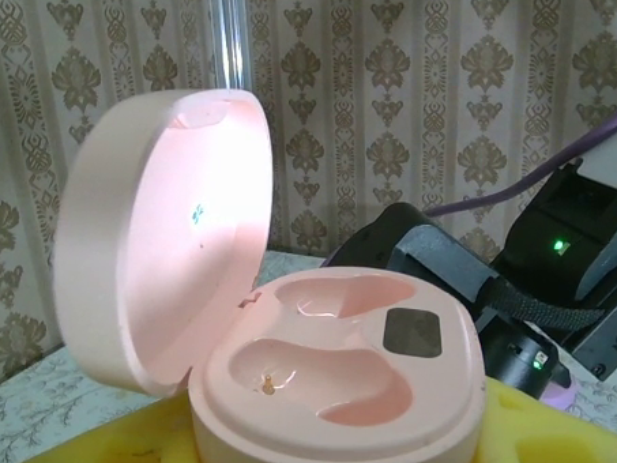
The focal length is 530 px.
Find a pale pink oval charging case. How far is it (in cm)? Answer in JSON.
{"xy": [334, 380], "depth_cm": 6.7}
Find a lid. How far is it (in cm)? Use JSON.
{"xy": [168, 203], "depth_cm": 8.0}
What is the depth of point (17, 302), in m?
0.573
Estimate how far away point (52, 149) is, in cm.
59.7
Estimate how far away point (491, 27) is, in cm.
69.9
